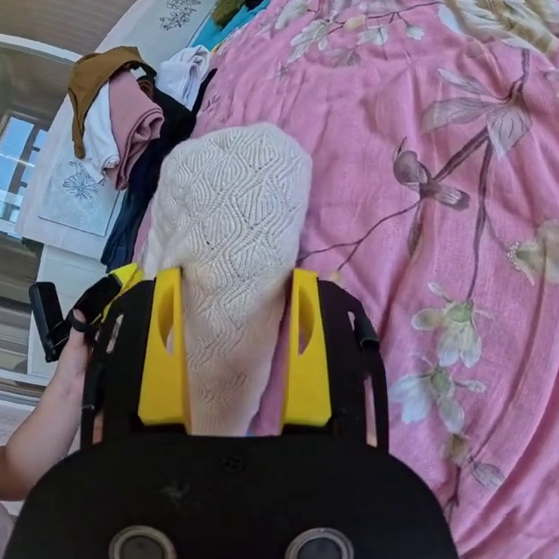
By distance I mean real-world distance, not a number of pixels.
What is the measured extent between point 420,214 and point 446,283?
39 millimetres

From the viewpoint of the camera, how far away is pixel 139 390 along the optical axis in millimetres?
59

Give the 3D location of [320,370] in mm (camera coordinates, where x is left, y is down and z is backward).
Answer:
(-13, 28, -74)

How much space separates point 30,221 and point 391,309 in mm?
1157

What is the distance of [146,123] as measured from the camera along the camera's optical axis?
330 millimetres

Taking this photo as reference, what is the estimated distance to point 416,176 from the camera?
122 mm

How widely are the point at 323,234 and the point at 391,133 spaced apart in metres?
0.081

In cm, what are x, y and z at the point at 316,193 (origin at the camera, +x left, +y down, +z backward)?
(-2.7, -6.0, -16.8)

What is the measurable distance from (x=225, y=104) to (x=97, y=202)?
76.7 centimetres

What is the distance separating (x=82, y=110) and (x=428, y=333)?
634mm

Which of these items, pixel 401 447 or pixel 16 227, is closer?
pixel 401 447

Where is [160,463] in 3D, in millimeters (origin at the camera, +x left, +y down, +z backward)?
(24, 41, -41)

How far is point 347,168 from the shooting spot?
6.06 inches

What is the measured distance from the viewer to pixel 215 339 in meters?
0.118

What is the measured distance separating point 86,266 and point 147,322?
111.6 cm

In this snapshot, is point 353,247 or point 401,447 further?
point 353,247

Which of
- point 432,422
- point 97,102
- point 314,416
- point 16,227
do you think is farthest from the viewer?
point 16,227

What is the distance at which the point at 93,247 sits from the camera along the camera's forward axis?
79.3 centimetres

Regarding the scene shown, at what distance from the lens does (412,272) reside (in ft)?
0.381

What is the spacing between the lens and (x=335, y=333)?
8.7 cm

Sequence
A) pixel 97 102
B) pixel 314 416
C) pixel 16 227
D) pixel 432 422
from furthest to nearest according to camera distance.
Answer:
pixel 16 227 → pixel 97 102 → pixel 432 422 → pixel 314 416

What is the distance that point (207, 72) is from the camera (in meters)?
0.462

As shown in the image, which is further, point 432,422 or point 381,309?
point 381,309
